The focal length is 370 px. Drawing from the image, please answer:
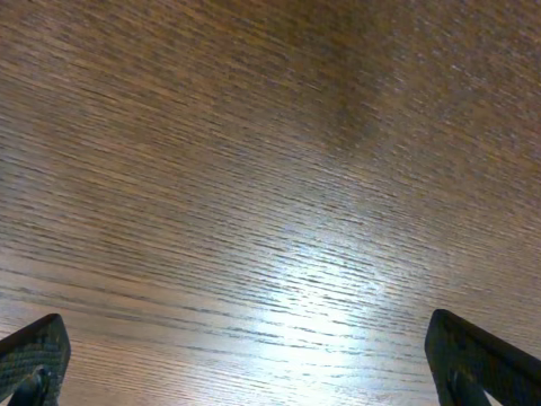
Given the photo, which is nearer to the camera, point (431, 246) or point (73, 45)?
point (73, 45)

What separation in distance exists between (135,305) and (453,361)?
10.2cm

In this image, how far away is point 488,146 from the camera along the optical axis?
0.12m

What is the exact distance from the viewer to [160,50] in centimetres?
9.2

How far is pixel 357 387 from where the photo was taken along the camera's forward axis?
17.1cm

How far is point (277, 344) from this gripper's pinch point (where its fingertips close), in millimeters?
61

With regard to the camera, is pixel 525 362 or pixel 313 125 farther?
pixel 313 125

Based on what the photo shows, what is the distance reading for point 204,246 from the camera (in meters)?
0.12

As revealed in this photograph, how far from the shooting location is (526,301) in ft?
0.51

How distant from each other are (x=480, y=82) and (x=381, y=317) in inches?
3.64

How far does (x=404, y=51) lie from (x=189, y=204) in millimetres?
76

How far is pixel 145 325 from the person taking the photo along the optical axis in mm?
137

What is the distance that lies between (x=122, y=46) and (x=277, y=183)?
5.7cm

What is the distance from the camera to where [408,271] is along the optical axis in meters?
0.14

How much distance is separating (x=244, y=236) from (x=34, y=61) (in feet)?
0.25

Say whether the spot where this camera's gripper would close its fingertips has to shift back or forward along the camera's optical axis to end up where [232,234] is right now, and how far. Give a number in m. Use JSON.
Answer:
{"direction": "forward", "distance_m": 0.027}

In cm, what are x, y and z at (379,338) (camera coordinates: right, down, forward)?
(4.6, 5.7, 15.6)

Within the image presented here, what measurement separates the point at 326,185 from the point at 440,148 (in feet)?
0.12

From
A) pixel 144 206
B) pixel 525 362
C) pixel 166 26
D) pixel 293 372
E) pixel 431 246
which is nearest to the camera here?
pixel 525 362

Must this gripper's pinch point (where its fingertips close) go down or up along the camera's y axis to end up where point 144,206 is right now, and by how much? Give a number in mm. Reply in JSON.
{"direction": "up", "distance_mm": 33}

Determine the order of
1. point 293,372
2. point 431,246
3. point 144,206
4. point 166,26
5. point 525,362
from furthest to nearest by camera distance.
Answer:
point 293,372, point 431,246, point 144,206, point 166,26, point 525,362

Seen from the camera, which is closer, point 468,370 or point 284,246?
point 468,370

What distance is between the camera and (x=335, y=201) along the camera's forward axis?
4.76 inches

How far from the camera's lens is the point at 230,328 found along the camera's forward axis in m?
0.14

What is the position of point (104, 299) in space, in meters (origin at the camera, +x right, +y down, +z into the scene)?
(-0.060, 0.035, 0.129)

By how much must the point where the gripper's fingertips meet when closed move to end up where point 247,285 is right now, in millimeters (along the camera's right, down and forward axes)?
(-2, -4, 38)

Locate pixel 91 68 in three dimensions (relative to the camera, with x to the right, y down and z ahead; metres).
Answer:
(-0.046, -0.035, 0.092)
